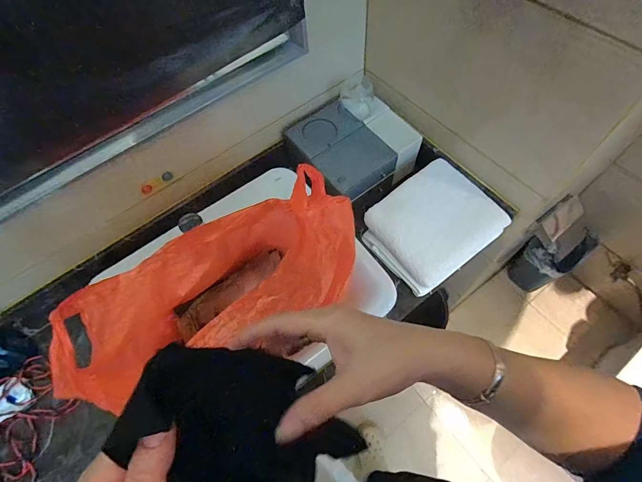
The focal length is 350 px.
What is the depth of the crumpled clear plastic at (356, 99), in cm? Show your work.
Edge pixels: (361, 72), (361, 120)
Physical span ≈ 12.1 cm
Span in the image = 120 − 72 = 48 px
Distance = focal length × physical span ÷ span in the image = 350 × 12.1 ÷ 48 = 88.2 cm
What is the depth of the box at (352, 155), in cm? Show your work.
Edge pixels: (320, 108), (395, 182)
Physical span ≈ 26.2 cm
Span in the image = √((395 − 320)² + (182 − 108)²) = 105 px
Distance = focal length × physical span ÷ span in the image = 350 × 26.2 ÷ 105 = 87.3 cm
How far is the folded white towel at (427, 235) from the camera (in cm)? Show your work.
Edge pixels: (384, 265), (478, 188)
Physical span ≈ 27.8 cm
Span in the image = √((478 − 384)² + (265 − 188)²) = 122 px
Distance = focal length × physical span ÷ span in the image = 350 × 27.8 ÷ 122 = 79.8 cm
